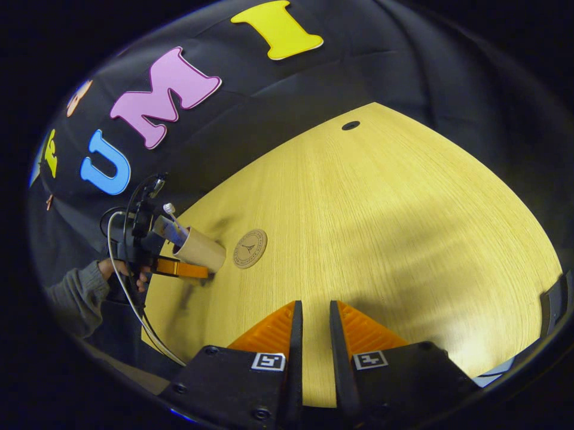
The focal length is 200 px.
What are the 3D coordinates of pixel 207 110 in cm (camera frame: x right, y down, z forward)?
(-25.3, -36.6, 47.6)

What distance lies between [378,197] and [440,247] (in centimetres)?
11.8

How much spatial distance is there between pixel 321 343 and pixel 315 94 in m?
0.64

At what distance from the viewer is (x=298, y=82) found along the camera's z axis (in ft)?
1.41

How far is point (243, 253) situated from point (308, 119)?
49.2 centimetres

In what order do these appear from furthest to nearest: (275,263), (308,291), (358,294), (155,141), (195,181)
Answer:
(195,181) → (155,141) → (275,263) → (308,291) → (358,294)

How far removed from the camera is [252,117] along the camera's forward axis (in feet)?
1.72

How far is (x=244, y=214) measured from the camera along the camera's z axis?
1.455 ft

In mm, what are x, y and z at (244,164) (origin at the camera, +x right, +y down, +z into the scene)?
(-159, -212, 681)

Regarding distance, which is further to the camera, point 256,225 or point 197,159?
point 197,159

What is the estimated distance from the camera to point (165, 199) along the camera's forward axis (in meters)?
0.76

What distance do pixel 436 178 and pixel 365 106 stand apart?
42.8 centimetres

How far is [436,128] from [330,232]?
23.45 inches

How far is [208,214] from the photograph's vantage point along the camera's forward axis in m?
0.60

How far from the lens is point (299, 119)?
541 millimetres

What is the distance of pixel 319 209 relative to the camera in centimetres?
29.8

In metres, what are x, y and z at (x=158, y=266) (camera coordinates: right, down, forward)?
(-0.236, 0.101, 0.280)

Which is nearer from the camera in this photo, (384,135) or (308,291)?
(308,291)

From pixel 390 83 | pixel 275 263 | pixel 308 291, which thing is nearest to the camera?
pixel 308 291

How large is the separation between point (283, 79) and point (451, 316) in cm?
64.9

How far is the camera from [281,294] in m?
0.24

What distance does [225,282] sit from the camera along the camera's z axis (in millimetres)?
326

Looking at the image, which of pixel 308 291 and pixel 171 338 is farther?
pixel 171 338
